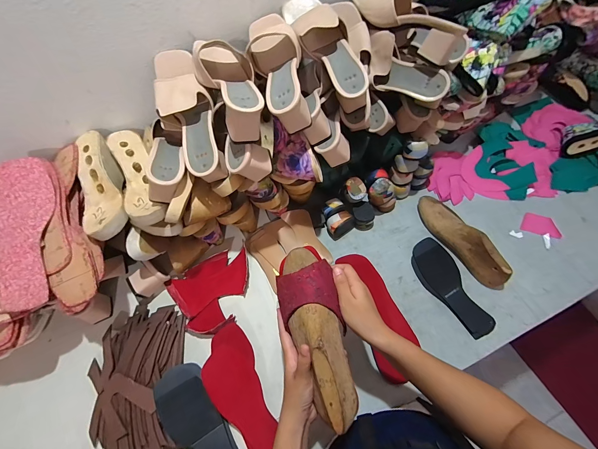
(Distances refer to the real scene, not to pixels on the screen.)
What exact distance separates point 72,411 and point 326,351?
52.7cm

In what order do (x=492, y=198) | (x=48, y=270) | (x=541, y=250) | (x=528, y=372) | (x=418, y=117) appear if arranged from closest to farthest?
(x=48, y=270) → (x=418, y=117) → (x=541, y=250) → (x=492, y=198) → (x=528, y=372)

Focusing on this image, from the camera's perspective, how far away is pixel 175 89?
0.467m

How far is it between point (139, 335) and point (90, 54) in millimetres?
499

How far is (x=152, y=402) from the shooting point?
469mm

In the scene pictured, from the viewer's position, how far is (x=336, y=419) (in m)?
0.318

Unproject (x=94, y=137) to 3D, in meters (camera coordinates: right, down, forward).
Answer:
(-0.400, -0.170, 0.534)

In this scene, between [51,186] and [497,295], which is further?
[497,295]

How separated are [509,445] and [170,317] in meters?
0.559

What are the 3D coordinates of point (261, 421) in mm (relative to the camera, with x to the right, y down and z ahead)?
(-65, 343, 474)

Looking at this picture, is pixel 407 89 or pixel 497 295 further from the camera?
pixel 497 295

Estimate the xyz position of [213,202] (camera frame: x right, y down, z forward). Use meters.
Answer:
(-0.166, -0.042, 0.531)

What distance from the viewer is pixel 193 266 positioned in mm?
623

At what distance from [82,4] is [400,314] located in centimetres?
74.6

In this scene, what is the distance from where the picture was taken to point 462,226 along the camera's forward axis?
1.904 ft

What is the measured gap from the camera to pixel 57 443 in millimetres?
492

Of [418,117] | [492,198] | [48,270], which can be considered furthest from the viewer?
[492,198]

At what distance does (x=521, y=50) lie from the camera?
0.636 m

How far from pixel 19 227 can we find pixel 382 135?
2.324 feet

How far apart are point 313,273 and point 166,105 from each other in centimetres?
37.2

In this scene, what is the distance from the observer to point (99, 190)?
0.527 metres

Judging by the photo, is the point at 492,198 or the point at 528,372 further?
the point at 528,372

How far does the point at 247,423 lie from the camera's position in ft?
1.543
